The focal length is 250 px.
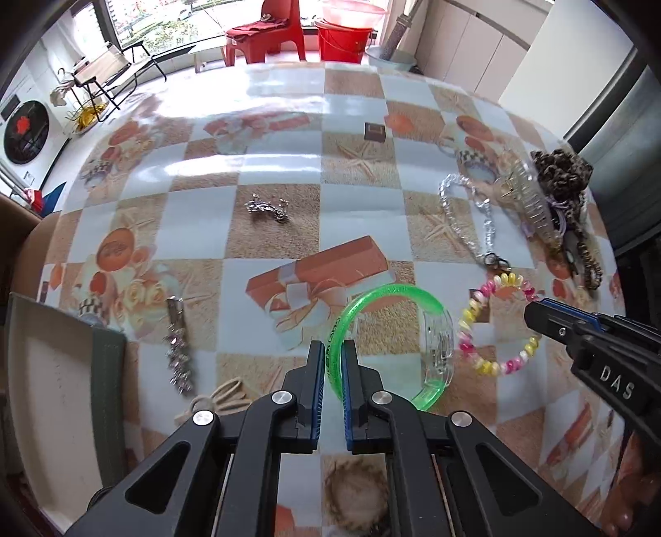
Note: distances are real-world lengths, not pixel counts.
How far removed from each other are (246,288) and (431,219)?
173 mm

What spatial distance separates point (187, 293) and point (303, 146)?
0.175 metres

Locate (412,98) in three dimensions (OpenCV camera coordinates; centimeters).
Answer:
(11.2, -26.2, 28.0)

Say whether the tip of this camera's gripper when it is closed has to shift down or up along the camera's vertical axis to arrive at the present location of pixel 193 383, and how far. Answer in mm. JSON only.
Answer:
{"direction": "down", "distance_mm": 38}

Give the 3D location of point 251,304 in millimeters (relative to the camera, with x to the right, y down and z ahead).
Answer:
(-60, 16, 179)

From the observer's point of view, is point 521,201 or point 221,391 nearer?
point 221,391

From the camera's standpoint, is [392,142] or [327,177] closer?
[327,177]

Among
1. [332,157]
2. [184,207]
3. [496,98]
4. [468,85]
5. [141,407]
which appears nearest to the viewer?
[141,407]

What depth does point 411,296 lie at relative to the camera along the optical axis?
13.0 cm

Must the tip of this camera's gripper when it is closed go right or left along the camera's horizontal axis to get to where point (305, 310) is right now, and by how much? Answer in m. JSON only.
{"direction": "left", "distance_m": 0.020}

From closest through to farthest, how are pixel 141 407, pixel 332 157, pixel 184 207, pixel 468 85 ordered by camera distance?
pixel 141 407 < pixel 184 207 < pixel 332 157 < pixel 468 85

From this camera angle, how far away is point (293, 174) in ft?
0.717

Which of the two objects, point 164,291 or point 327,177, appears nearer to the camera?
point 164,291

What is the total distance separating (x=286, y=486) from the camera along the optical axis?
0.448 feet

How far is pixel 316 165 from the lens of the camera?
8.85 inches

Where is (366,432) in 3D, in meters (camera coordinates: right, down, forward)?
(0.009, 0.043, 0.064)

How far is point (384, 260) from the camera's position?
20.2 centimetres

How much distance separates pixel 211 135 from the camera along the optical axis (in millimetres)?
225

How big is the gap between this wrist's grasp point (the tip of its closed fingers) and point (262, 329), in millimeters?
66

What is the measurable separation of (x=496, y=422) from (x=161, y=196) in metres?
0.377

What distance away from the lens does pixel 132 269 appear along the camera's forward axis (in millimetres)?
173

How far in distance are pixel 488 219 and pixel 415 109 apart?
17.9cm

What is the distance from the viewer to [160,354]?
0.157 meters

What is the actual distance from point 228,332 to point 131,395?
105mm

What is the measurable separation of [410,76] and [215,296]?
0.427 m

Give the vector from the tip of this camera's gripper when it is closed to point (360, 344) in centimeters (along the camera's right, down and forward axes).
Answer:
(1.9, 1.0, 4.8)

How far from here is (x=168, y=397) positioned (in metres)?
0.147
